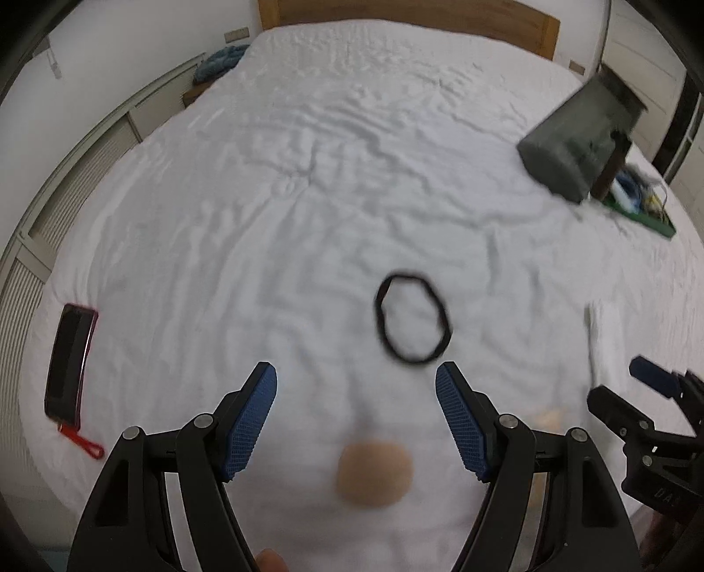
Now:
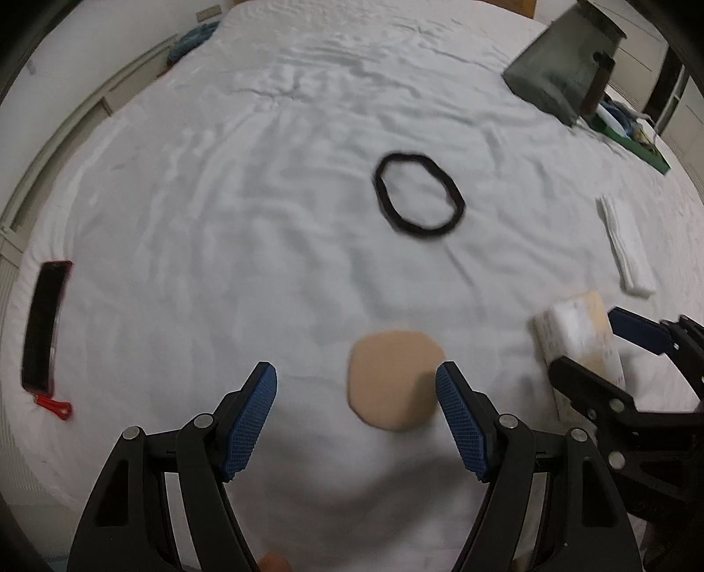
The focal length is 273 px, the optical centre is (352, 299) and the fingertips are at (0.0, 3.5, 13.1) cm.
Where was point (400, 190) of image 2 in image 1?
[397, 315]
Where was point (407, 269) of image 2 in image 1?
[392, 393]
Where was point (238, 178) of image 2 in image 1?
[255, 284]
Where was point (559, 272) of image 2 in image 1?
[528, 390]
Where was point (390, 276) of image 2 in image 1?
[378, 398]
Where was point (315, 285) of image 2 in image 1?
[318, 400]
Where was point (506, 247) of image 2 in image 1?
[482, 371]
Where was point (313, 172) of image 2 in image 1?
[322, 289]
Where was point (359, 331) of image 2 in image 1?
[349, 439]
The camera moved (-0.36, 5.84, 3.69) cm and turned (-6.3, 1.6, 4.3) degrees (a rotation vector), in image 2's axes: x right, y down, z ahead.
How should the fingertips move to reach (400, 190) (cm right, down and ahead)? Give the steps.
Match in image 1: (397, 315)
Lens distortion: too large to triangulate
Depth by eye ≈ 16.5 cm
Right of the camera ≈ 3.1 cm
Down from the camera ≈ -7.1 cm
From the fingertips = (right, down, depth) − fingertips = (3.1, -7.1, 16.5) − (0.0, 3.5, 13.1) = (3.1, -10.6, 3.4) cm
Would closing now pinch that exact spot? no
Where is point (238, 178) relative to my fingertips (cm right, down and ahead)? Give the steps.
Match in image 1: (255, 284)
Lens distortion: too large to triangulate
Depth by eye ≈ 17.5 cm
Right of the camera ≈ -8.4 cm
Down from the camera ≈ -9.0 cm
From the fingertips = (right, down, depth) − fingertips = (-8.4, -9.0, 17.5) − (0.0, 3.5, 13.1) = (-8.4, -12.5, 4.4) cm
Would closing now pinch that exact spot? no
